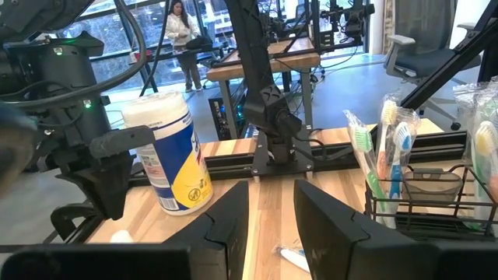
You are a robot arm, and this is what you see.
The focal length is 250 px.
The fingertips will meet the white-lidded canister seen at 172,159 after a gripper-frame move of 141 mm left, 113 mm down and 285 mm forward.
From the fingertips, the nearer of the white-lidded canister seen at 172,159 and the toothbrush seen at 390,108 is the toothbrush.
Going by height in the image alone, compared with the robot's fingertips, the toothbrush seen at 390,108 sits higher.
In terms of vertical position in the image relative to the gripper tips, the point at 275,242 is further down.
